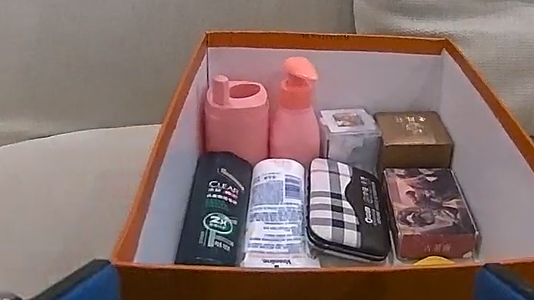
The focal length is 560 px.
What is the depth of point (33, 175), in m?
0.46
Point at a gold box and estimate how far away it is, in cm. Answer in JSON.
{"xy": [413, 137], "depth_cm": 42.1}
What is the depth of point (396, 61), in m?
0.44
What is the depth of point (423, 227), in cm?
35.3
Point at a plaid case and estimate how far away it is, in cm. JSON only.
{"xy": [346, 210], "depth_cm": 36.1}
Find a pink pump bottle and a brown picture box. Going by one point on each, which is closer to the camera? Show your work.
Pink pump bottle: pixel (293, 113), depth ≈ 41.4 cm
Brown picture box: pixel (429, 210), depth ≈ 36.8 cm
Compare the depths: 36.8 < 41.4
Closer: brown picture box
